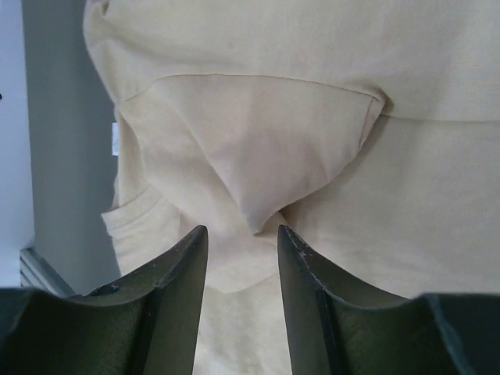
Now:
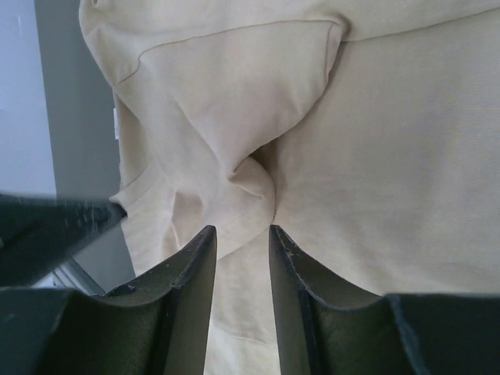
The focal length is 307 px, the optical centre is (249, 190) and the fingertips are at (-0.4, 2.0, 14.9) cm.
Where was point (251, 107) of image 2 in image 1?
[278, 160]
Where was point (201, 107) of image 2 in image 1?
[220, 146]
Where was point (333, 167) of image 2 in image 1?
[357, 230]
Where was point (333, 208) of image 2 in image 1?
[352, 266]
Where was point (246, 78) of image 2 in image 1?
[273, 129]
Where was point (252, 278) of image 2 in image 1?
[257, 316]
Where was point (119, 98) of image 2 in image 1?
[122, 116]
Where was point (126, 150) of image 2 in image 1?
[125, 168]
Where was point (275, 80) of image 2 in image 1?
[305, 138]
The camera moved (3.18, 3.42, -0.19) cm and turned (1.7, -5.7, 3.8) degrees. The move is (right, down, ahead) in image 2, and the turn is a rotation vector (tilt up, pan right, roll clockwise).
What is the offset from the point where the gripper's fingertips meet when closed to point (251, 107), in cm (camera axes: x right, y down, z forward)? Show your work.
In image 1: (278, 160)
Lens distortion: small
Without the rotation = (278, 160) rotated by (-1.7, 5.7, -3.8) degrees = (307, 166)
Shift in y = 166 - 107 = 59 px
Pixels from centre = 166 - 190 = -24 px
Depth = (focal length * move down - pixels from centre * move ahead) / shift = (307 * 3.42 - (-24) * (-0.19)) / 59 = (1049.94 - 4.56) / 59 = 1045.38 / 59 = 17.7 cm
Right of the camera = (x - centre x) * depth / focal length = (251 - 249) * 17.7 / 307 = 0.1 cm
Down from the camera = (y - centre y) * depth / focal length = (107 - 190) * 17.7 / 307 = -4.8 cm
From the fingertips = (right, down, depth) - fingertips = (0.1, -4.8, 17.7) - (-0.4, 2.0, 14.9) = (0.5, -6.8, 2.8) cm
Between the fingers? no
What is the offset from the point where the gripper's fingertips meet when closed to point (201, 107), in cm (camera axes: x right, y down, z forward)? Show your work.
In image 1: (220, 146)
Lens distortion: small
Without the rotation = (220, 146) rotated by (-1.7, 5.7, -3.8) degrees = (248, 156)
Shift in y = 156 - 107 = 49 px
Pixels from centre = 156 - 190 = -34 px
Depth = (focal length * move down - pixels from centre * move ahead) / shift = (307 * 3.42 - (-34) * (-0.19)) / 49 = (1049.94 - 6.46) / 49 = 1043.48 / 49 = 21.3 cm
Right of the camera = (x - centre x) * depth / focal length = (201 - 249) * 21.3 / 307 = -3.3 cm
Down from the camera = (y - centre y) * depth / focal length = (107 - 190) * 21.3 / 307 = -5.8 cm
From the fingertips = (right, down, depth) - fingertips = (-3.3, -5.8, 21.3) - (-0.4, 2.0, 14.9) = (-2.9, -7.8, 6.4) cm
Between the fingers? no
